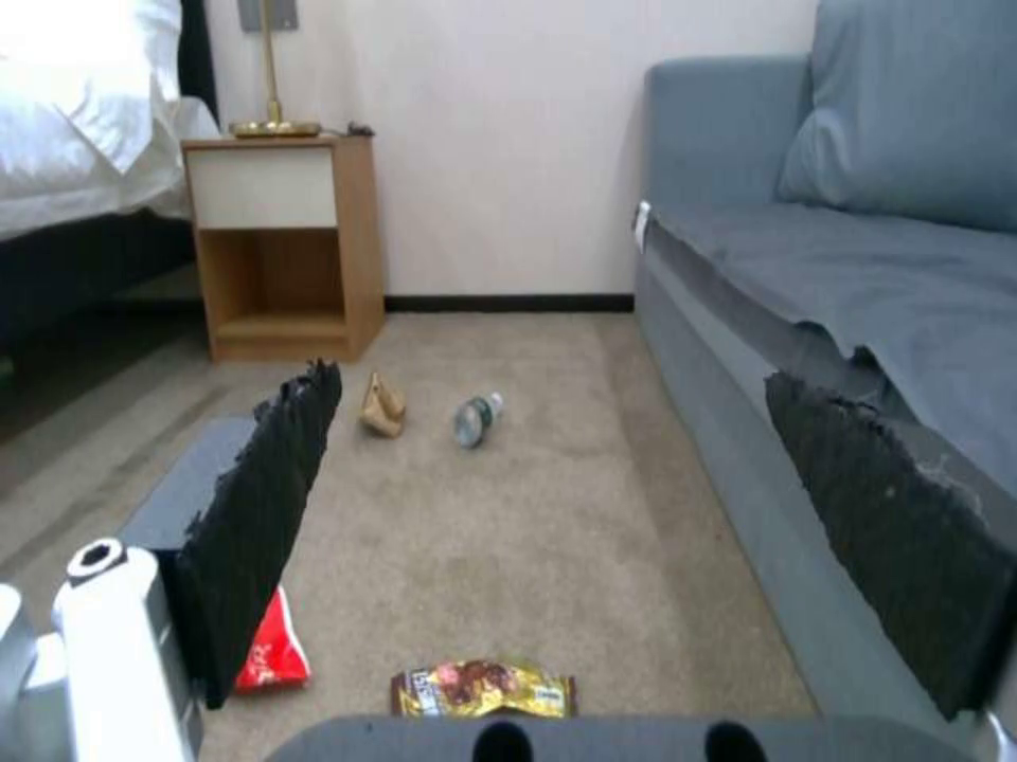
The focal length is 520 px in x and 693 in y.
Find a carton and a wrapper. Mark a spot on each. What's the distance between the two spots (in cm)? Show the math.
Carton: pixel (273, 655), depth ≈ 59.9 cm
Wrapper: pixel (482, 685), depth ≈ 56.9 cm
Gap in the image plane ≈ 24.7 cm
Depth gap = 59.9 - 56.9 = 3.0 cm
Distance = √(gap in the image plane² + depth gap²) = √(24.7² + 3.0²) = 24.9 cm
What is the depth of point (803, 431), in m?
0.11
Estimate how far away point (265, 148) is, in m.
1.27
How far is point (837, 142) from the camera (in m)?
1.22
